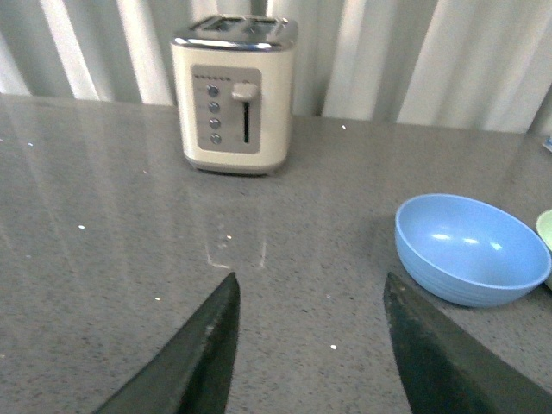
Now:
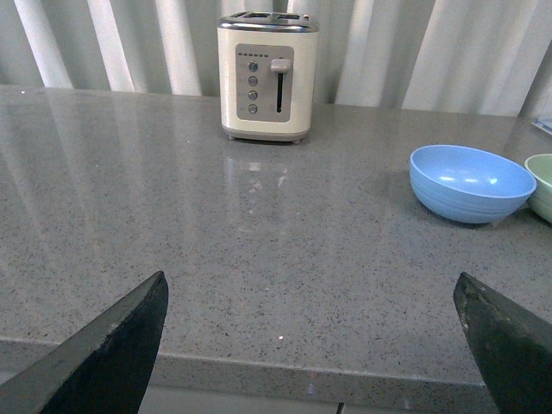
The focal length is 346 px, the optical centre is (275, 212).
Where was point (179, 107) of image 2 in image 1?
[145, 121]
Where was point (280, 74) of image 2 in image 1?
[245, 102]
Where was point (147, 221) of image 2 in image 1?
[69, 300]
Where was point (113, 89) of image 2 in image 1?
[76, 96]
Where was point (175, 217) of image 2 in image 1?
[105, 294]
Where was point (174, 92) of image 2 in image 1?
[143, 100]
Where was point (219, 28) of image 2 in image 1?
[173, 45]
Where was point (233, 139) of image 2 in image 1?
[197, 169]
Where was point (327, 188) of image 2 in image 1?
[297, 244]
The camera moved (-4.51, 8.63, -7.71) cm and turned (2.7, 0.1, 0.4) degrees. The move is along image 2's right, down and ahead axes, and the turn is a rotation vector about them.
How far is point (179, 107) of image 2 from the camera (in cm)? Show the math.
Match in image 1: (145, 121)
Lens distortion: small
Without the rotation = (145, 121) rotated by (-2.7, -0.1, -0.4) degrees = (145, 139)
Shift in x = 145 − 179 = -34 px
Pixels from centre = 145 − 275 = -130 px
Depth = (focal length × move right − pixels from centre × move ahead) ÷ shift = (346 × (-4.51) − (-130) × (-7.71)) ÷ (-34) = (-1560.46 − 1002.3) ÷ (-34) = -2562.76 ÷ (-34) = 75.4 cm
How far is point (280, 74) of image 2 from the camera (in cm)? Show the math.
Match in image 1: (245, 102)
Lens distortion: small
Without the rotation = (245, 102) rotated by (-2.7, -0.1, -0.4) degrees = (244, 120)
Shift in y = 120 − 74 = 46 px
Pixels from centre = 120 − 212 = -92 px
Depth = (focal length × move down − pixels from centre × move ahead) ÷ shift = (346 × 8.63 − (-92) × (-7.71)) ÷ 46 = (2985.98 − 709.32) ÷ 46 = 2276.66 ÷ 46 = 49.5 cm
